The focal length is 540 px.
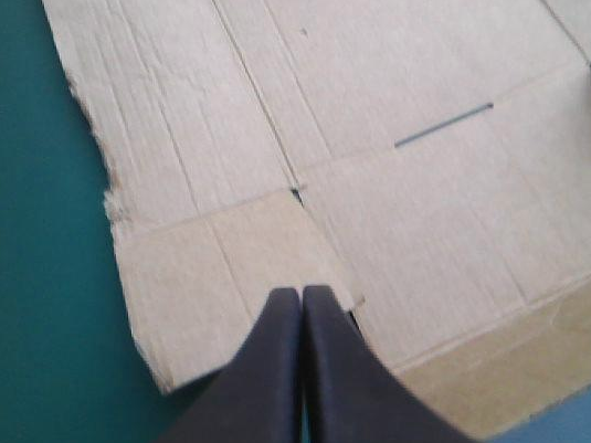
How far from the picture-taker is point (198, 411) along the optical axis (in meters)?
0.074

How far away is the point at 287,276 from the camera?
0.846ft

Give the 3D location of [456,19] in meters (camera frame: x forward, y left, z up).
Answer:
(0.316, -0.095, 0.119)

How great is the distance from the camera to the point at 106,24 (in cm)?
33.8

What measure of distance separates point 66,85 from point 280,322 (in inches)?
11.05

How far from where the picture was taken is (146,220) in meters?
0.289

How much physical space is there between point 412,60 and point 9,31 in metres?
0.253

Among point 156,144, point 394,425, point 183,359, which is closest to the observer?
point 394,425

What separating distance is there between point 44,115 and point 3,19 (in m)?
0.083

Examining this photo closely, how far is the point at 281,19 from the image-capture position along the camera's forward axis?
0.328m

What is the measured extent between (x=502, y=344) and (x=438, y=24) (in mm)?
182

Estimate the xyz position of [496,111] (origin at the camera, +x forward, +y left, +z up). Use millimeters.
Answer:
(296, -110, 60)

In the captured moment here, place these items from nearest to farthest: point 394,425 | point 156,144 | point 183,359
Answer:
point 394,425
point 183,359
point 156,144

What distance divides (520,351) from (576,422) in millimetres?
35

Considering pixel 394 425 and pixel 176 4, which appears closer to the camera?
pixel 394 425

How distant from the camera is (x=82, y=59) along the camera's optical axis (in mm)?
330

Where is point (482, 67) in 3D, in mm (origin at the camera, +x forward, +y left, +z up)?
(305, -105, 87)

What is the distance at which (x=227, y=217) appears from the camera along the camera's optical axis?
28.8 centimetres

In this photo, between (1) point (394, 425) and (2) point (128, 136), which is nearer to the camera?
(1) point (394, 425)

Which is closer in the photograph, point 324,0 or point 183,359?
point 183,359

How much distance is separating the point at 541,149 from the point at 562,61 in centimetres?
5.7

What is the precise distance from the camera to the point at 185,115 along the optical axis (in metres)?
0.313

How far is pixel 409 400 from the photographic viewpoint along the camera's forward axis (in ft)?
0.250
